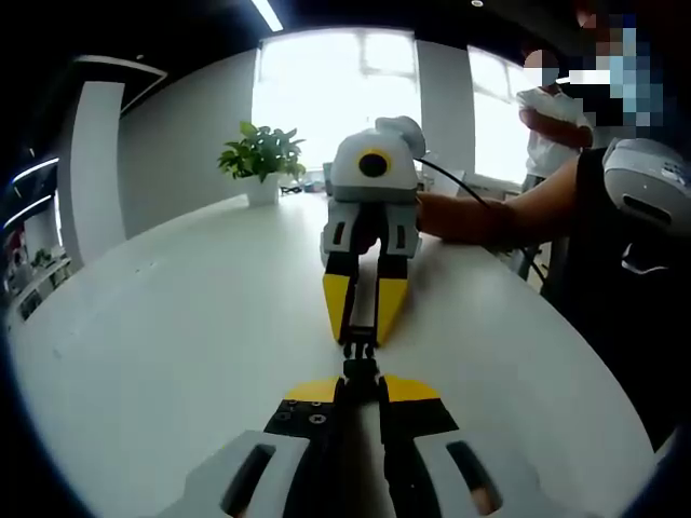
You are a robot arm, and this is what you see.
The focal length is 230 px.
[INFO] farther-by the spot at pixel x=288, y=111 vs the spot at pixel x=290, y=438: 183.0 centimetres
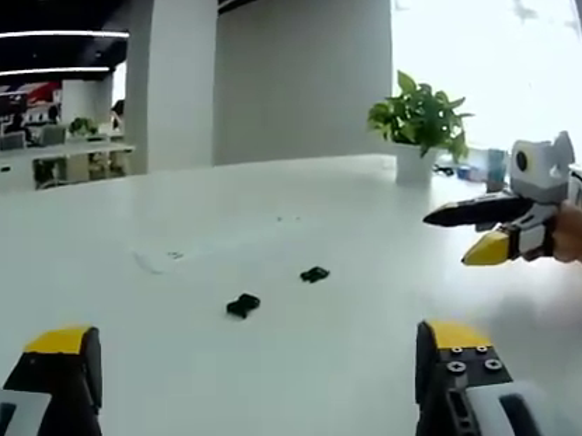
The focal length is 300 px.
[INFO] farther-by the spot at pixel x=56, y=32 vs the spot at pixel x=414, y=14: 76.8 centimetres
